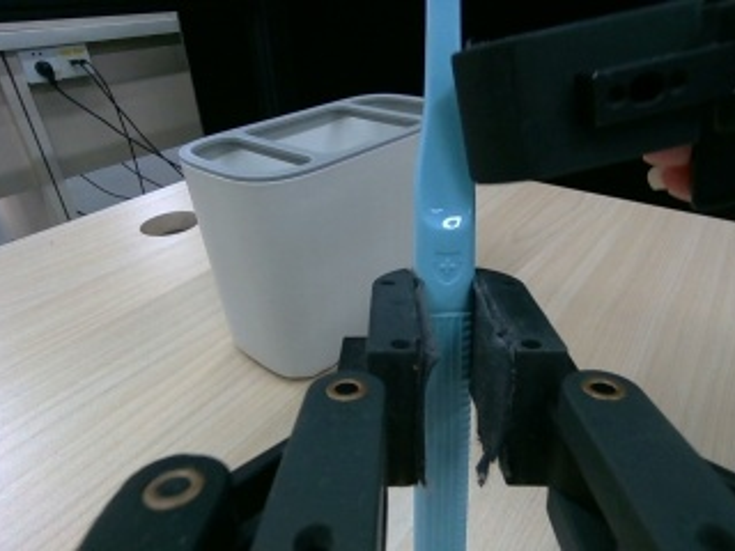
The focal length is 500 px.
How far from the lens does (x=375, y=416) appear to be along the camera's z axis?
0.063 m

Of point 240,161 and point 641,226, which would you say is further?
point 641,226

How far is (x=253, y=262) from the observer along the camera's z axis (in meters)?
0.228

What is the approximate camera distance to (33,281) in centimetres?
36.5

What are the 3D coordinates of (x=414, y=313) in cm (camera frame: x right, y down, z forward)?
(0.8, 0.6, 8.1)

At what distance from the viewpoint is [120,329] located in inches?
12.26

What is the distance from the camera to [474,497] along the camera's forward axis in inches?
7.84

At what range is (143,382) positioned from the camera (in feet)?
0.883

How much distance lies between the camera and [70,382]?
0.273 meters

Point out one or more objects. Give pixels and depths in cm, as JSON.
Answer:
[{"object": "holder", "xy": [308, 230], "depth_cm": 21.5}]

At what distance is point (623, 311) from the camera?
297 millimetres

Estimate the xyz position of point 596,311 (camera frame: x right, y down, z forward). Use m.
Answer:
(0.142, 0.022, 0.299)

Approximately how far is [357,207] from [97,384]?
16.7 centimetres

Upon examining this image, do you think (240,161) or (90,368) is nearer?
(240,161)

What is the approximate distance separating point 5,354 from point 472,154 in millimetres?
316

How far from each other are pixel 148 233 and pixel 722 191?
40.8cm

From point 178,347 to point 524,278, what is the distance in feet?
0.732

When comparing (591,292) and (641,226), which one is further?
(641,226)
